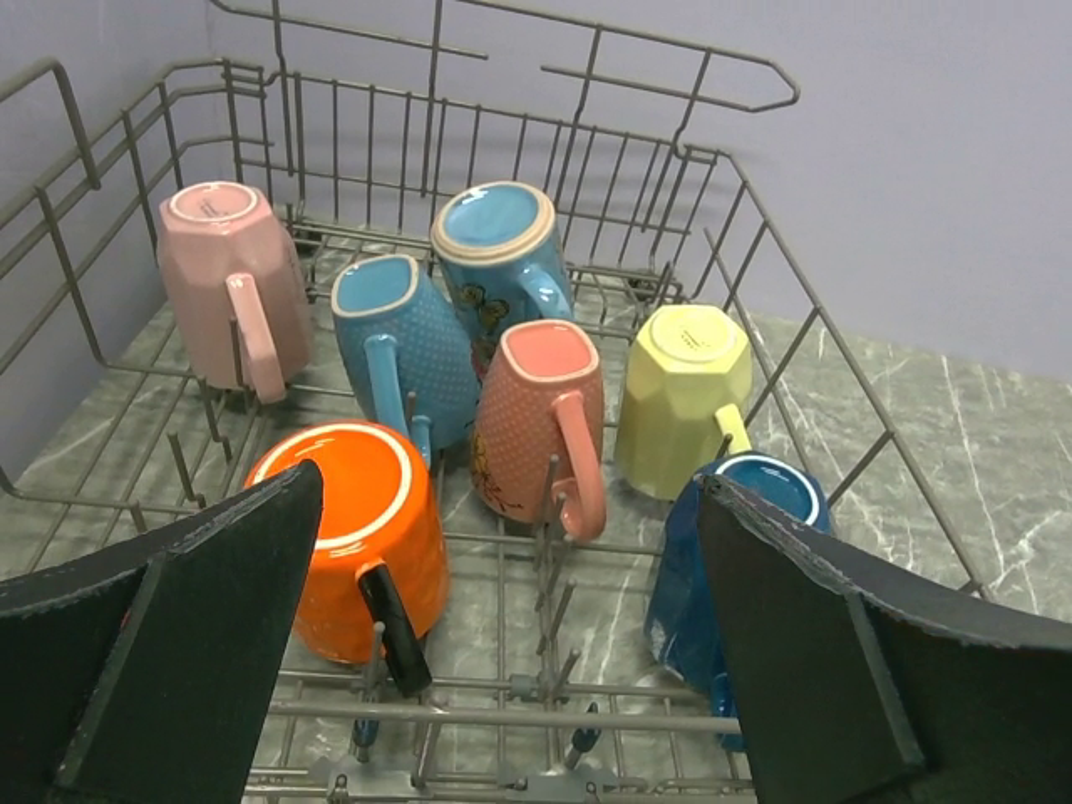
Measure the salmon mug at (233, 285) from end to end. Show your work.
Actual size ≈ 13.1 cm
Opposite edges: (210, 183), (261, 401)
Size in the image = √((261 − 210)² + (401 − 183)²) = 224 px
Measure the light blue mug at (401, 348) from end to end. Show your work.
Actual size ≈ 12.2 cm
Opposite edges: (354, 265), (455, 443)
Size in the image = √((455 − 354)² + (443 − 265)²) = 205 px
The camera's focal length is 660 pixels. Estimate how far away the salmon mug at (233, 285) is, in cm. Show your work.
Distance from the camera = focal length × actual size ÷ size in the image = 660 × 13.1 ÷ 224 = 38.6 cm
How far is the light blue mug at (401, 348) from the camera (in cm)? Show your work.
Distance from the camera = focal length × actual size ÷ size in the image = 660 × 12.2 ÷ 205 = 39.3 cm
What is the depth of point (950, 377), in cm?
71.0
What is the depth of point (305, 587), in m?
0.27
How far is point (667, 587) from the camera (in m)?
0.33
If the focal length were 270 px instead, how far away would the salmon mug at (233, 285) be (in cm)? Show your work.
Distance from the camera = focal length × actual size ÷ size in the image = 270 × 13.1 ÷ 224 = 15.8 cm
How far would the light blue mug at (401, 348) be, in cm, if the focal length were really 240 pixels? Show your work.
Distance from the camera = focal length × actual size ÷ size in the image = 240 × 12.2 ÷ 205 = 14.3 cm
